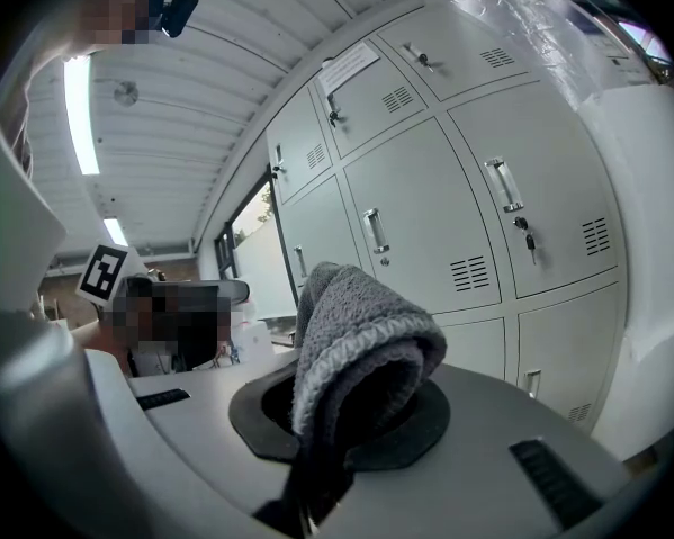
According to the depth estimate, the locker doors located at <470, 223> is 10.5 inches from the camera.
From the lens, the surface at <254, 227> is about 92.4 inches away.
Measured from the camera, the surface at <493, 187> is 8.9 inches away.
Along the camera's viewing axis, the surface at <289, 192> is 22.6 inches out.
